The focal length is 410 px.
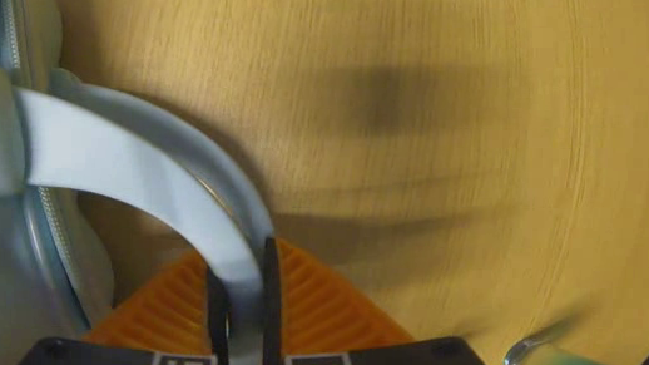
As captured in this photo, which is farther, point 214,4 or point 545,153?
point 545,153

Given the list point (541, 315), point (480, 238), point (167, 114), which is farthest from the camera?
point (541, 315)

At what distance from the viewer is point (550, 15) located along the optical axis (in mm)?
198

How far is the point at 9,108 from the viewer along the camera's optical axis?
0.076m

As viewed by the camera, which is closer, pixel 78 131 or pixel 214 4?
pixel 78 131

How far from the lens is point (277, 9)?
0.546ft

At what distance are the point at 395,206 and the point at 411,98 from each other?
0.059m

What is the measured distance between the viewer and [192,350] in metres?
0.085

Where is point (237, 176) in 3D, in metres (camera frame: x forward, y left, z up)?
(0.163, 0.036, 0.002)

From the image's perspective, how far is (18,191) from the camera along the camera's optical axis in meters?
0.085

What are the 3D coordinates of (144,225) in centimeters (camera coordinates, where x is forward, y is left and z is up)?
(17.3, 8.1, -2.6)

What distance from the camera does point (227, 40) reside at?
16.4 centimetres

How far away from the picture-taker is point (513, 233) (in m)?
0.213

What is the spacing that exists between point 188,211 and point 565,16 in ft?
0.801

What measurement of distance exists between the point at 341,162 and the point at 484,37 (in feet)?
0.353

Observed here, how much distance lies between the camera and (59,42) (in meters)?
0.136

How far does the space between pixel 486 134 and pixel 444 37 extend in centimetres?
6.1

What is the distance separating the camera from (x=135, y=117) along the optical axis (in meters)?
0.145

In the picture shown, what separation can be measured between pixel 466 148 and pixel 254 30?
12.4 centimetres

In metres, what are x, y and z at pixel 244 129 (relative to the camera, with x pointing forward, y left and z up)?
(0.174, 0.035, 0.026)

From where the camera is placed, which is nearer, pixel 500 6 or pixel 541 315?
pixel 500 6

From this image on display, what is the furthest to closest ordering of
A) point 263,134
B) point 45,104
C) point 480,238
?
point 480,238 → point 263,134 → point 45,104

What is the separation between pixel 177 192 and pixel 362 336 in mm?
64
